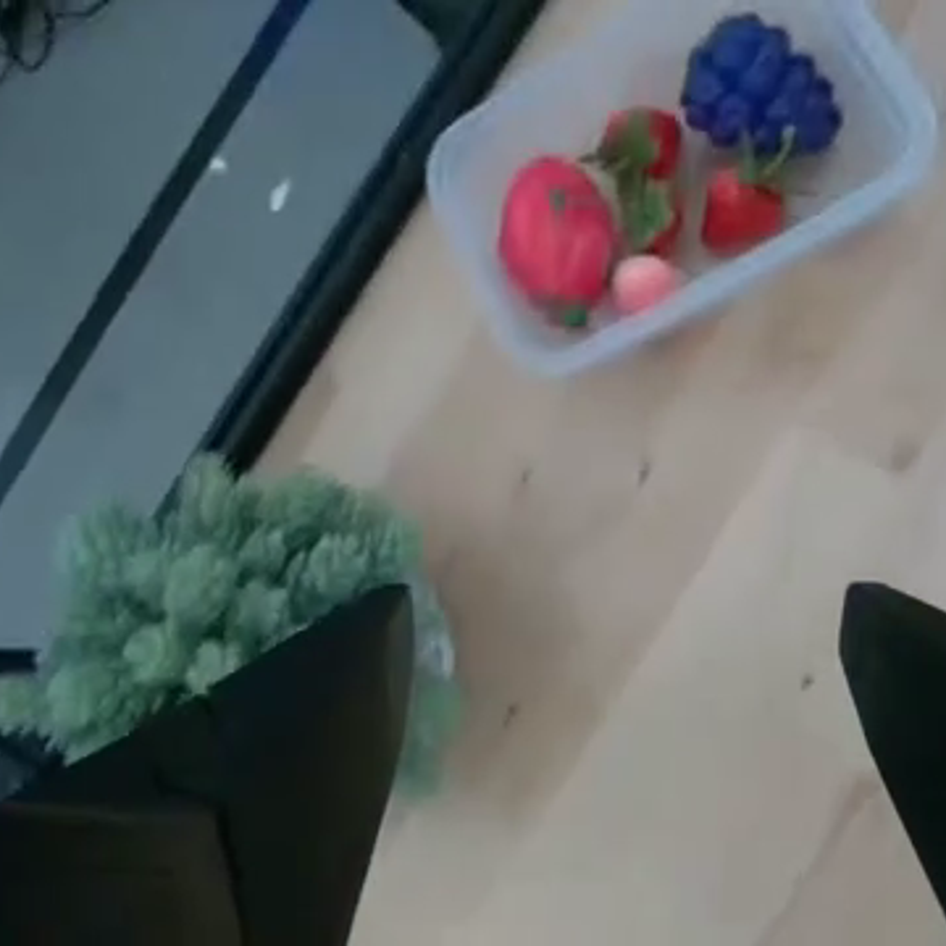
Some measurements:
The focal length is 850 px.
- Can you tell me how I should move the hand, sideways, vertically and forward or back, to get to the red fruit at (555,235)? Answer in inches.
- 0 inches to the left / 1 inch up / 10 inches forward
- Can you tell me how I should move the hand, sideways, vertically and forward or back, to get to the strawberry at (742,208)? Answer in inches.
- 2 inches to the right / 2 inches up / 10 inches forward
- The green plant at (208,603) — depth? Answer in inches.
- roughly 10 inches
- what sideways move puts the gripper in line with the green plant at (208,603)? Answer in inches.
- 4 inches to the left
